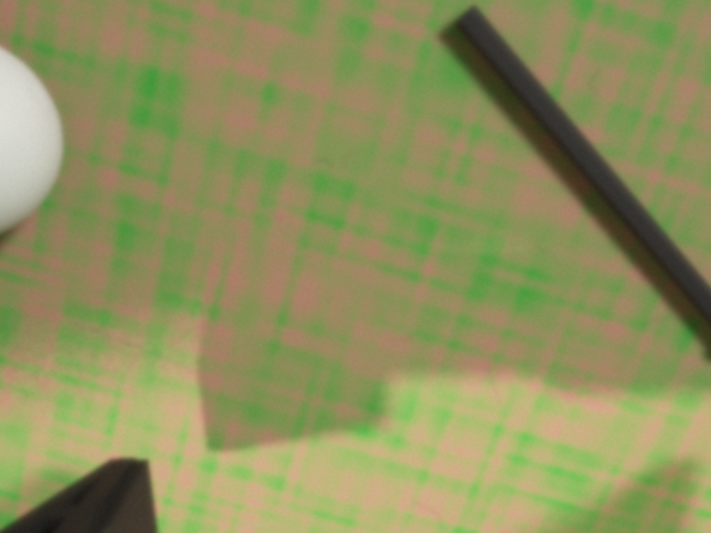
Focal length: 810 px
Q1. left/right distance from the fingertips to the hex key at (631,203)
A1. Right by 2.1 centimetres

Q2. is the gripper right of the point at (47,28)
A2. Yes

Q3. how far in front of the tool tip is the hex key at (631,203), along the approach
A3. Around 1.5 centimetres

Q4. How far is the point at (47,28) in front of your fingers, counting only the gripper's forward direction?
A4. Around 1.9 centimetres

